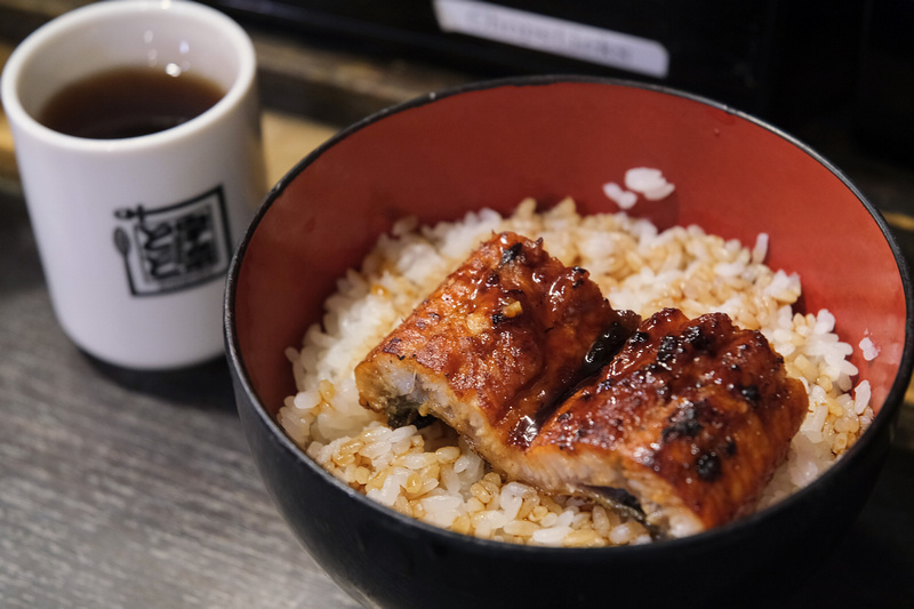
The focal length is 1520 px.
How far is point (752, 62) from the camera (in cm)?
38.8
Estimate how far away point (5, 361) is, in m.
0.401
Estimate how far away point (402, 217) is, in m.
0.368
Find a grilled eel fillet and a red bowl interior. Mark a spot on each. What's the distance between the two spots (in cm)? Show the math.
Grilled eel fillet: at (588, 391), depth ≈ 29.6 cm
Red bowl interior: at (556, 167), depth ≈ 36.5 cm
Offset in the image plane ≈ 5.0 cm
Depth offset = 36.5 - 29.6 = 6.9 cm
Total distance = √(offset in the image plane² + depth offset²) = √(5.0² + 6.9²) = 8.5 cm
